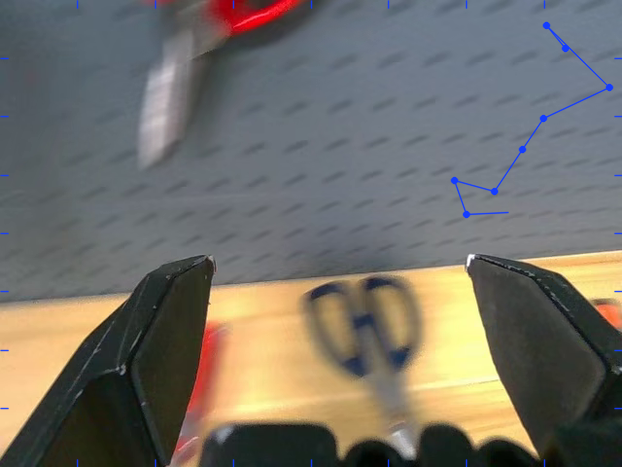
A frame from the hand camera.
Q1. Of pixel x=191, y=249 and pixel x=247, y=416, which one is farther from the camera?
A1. The farther one is pixel x=191, y=249.

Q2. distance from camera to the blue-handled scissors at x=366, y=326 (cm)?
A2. About 27.9 cm.

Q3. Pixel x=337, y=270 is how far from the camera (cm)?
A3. I'd say 31.7 cm.

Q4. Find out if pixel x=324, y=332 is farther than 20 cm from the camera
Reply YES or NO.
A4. YES

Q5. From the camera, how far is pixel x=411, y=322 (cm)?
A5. It's roughly 28.1 cm from the lens.

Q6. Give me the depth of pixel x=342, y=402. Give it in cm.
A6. Estimated at 24.5 cm.

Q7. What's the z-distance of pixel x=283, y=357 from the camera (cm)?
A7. Estimated at 26.6 cm.

